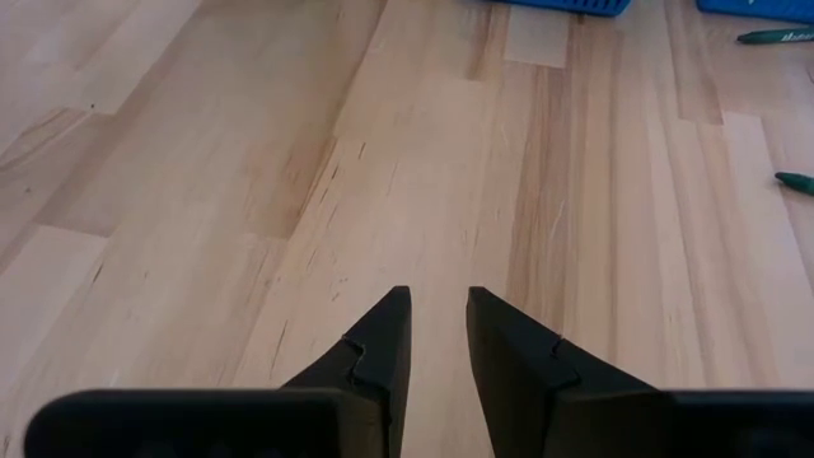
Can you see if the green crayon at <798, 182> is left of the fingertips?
no

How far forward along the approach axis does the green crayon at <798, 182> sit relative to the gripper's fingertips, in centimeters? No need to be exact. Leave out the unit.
12

